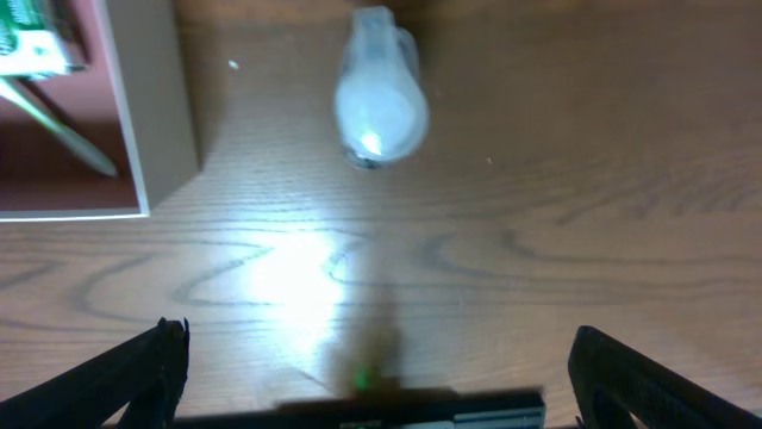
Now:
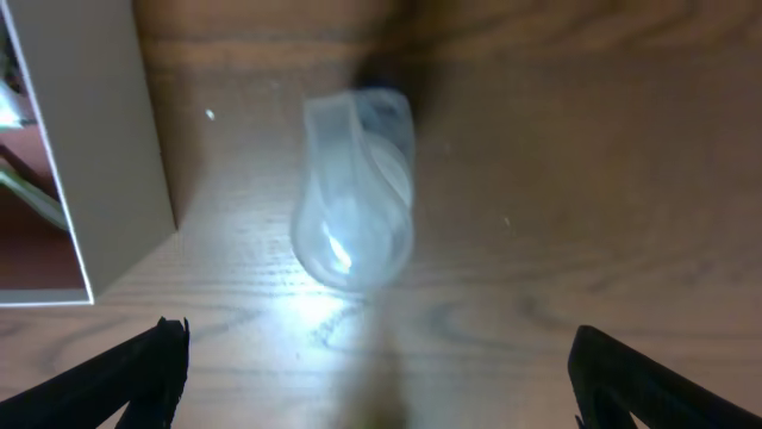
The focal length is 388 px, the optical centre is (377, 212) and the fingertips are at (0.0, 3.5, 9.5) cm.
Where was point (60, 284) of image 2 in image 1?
[110, 205]
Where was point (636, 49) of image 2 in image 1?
[595, 10]
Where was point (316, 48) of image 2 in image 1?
[327, 4]
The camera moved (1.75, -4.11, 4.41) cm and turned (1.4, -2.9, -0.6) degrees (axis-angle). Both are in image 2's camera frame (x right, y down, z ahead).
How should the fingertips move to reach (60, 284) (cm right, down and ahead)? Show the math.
In image 1: (110, 205)
Lens distortion: small
With the camera's turn undone = (110, 205) rotated by (-1.4, 2.9, 0.6) degrees = (138, 212)
Parallax in x = 138 - 60 = 78 px
Pixels from centre = 138 - 377 = -239 px
Depth = (focal length × move right - pixels from centre × move ahead) / parallax = (388 × 1.75 - (-239) × 4.41) / 78 = (679 - (-1053.99)) / 78 = 1732.99 / 78 = 22.2 cm
Right of the camera ≈ -18.4 cm
Down from the camera ≈ 4.1 cm
From the fingertips = (right, down, depth) - fingertips = (-18.4, 4.1, 22.2) - (0.0, 3.5, 9.5) = (-18.4, 0.6, 12.7) cm
Between the fingers? no
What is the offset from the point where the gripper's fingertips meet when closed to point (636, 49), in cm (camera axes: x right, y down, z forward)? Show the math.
In image 1: (595, 10)
Lens distortion: small
With the camera's turn undone = (595, 10) rotated by (-1.4, 2.9, 0.6) degrees = (621, 18)
Parallax in y = 18 - 49 = -31 px
Pixels from centre = 18 - 212 = -194 px
Depth = (focal length × move down - pixels from centre × move ahead) / parallax = (388 × (-4.11) - (-194) × 4.41) / (-31) = (-1594.68 - (-855.54)) / (-31) = -739.14 / (-31) = 23.8 cm
Right of the camera ≈ 16.1 cm
Down from the camera ≈ -10.1 cm
From the fingertips = (right, down, depth) - fingertips = (16.1, -10.1, 23.8) - (0.0, 3.5, 9.5) = (16.1, -13.6, 14.3) cm
Between the fingers? no
